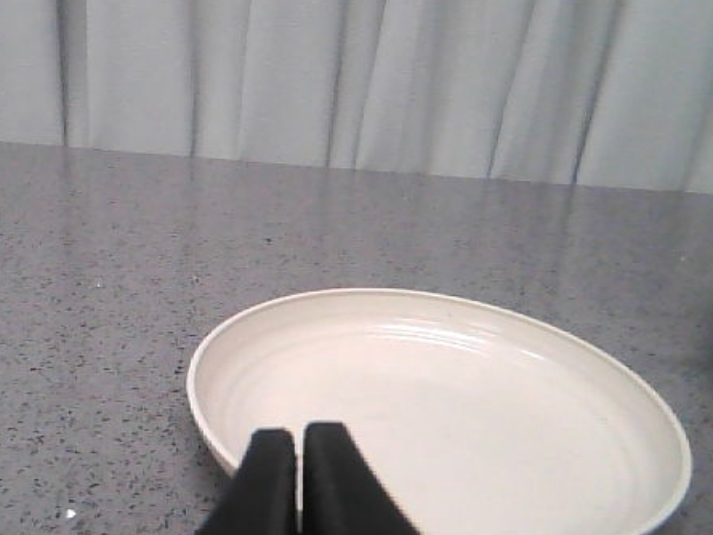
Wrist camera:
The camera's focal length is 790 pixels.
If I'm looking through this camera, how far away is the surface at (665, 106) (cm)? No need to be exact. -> About 77 centimetres.
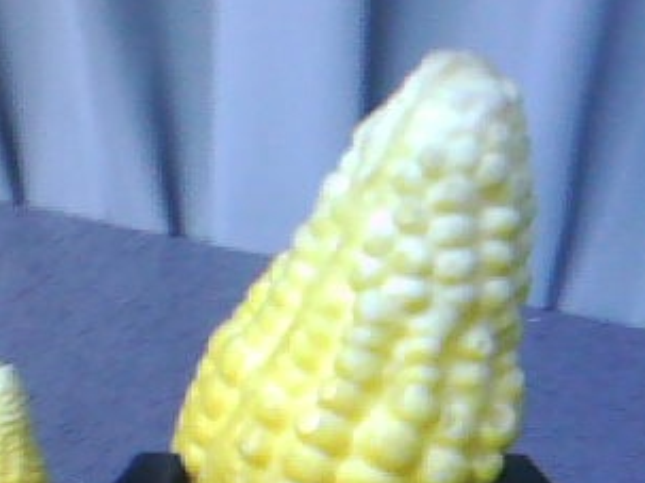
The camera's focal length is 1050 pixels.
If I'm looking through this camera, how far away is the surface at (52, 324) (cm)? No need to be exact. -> About 66 centimetres.
